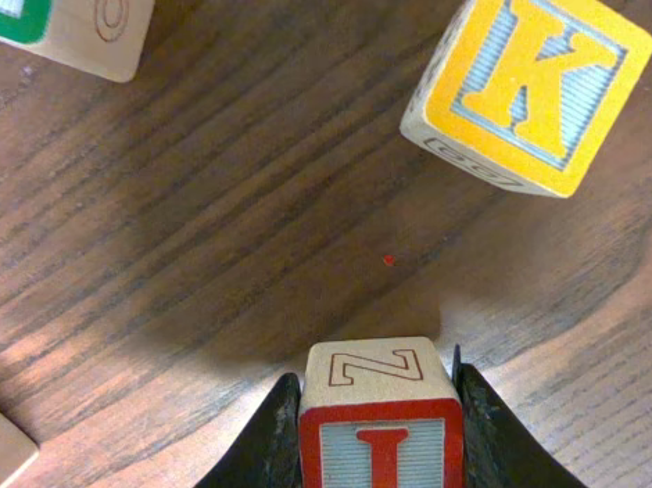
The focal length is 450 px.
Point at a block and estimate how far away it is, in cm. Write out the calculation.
Position in the image: (380, 409)
Edge pixels: (300, 417), (461, 417)
Apparent size = 461 - 300 = 161 px
Actual size ≈ 2.9 cm
Distance from the camera = focal length * actual size / apparent size = 450 * 2.9 / 161 = 8.1 cm
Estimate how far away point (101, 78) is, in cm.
9.8
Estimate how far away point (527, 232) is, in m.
0.110
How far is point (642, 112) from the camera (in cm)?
10.7
